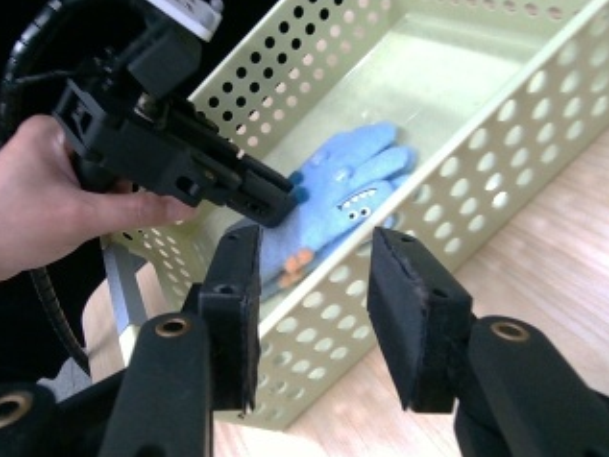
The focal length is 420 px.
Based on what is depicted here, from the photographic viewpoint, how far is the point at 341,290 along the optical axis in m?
0.18

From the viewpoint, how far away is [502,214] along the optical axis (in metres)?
0.21

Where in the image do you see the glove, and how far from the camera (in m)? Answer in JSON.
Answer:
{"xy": [348, 191], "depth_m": 0.257}

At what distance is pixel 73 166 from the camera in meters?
0.22

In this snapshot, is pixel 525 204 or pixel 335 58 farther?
pixel 335 58

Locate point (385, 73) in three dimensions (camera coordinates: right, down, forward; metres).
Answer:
(0.061, -0.119, 0.325)

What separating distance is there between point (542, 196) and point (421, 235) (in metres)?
0.08

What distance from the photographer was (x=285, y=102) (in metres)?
0.34

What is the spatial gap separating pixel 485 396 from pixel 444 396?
0.046ft

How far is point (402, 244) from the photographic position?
0.318ft

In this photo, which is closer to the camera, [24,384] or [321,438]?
[24,384]

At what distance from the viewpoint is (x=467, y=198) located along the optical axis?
0.608ft

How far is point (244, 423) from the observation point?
0.20 m

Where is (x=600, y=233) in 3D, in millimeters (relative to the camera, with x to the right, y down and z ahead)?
(130, 2, 194)

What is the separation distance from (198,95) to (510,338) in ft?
0.92

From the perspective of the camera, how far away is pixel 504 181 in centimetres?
19.3

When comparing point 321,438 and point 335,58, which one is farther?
point 335,58

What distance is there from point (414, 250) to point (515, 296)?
5.12 inches
